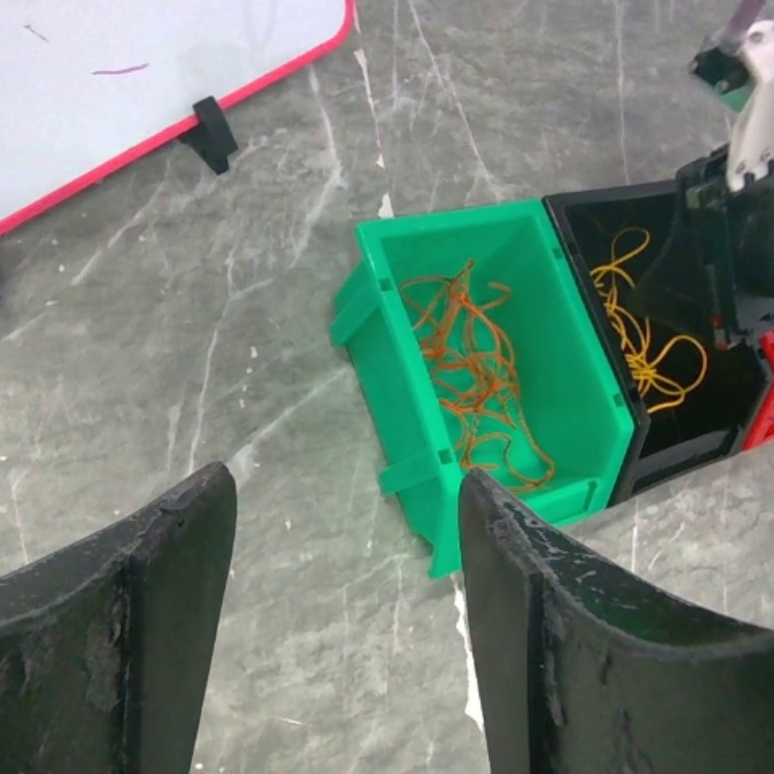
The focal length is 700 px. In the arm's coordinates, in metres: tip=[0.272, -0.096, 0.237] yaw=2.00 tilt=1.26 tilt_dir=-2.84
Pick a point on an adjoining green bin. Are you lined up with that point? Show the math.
Adjoining green bin: pixel (416, 245)
Where the gripper would land if lowered vertically: (199, 568)
Gap right in the picture ≈ 0.088 m
Gap up in the picture ≈ 0.163 m
Picture right, in the arm's axes = (cos(yaw), sin(yaw)) = (cos(2.00), sin(2.00)) = (-0.416, 0.909)
Picture up, in the arm's axes = (-sin(yaw), cos(yaw)) = (-0.909, -0.416)
Move = gap right * picture right + gap up * picture up = 0.088 * (-0.416, 0.909) + 0.163 * (-0.909, -0.416) = (-0.185, 0.012) m
New position = tip + move = (0.272, -0.096) + (-0.185, 0.012) = (0.087, -0.084) m
Distance to move = sqrt((-0.185)^2 + 0.012^2) = 0.185 m
Lined up (within 0.02 m)? 0.185 >= 0.02, so no
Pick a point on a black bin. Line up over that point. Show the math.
Black bin: pixel (690, 444)
Where the gripper would land if lowered vertically: (199, 568)
Gap right in the picture ≈ 0.285 m
Gap up in the picture ≈ 0.083 m
Picture right, in the arm's axes = (cos(yaw), sin(yaw)) = (cos(2.00), sin(2.00)) = (-0.416, 0.909)
Picture up, in the arm's axes = (-sin(yaw), cos(yaw)) = (-0.909, -0.416)
Move = gap right * picture right + gap up * picture up = 0.285 * (-0.416, 0.909) + 0.083 * (-0.909, -0.416) = (-0.194, 0.225) m
New position = tip + move = (0.272, -0.096) + (-0.194, 0.225) = (0.078, 0.129) m
Distance to move = sqrt((-0.194)^2 + 0.225^2) = 0.297 m
Already lined up (within 0.02 m)? 0.297 >= 0.02, so no
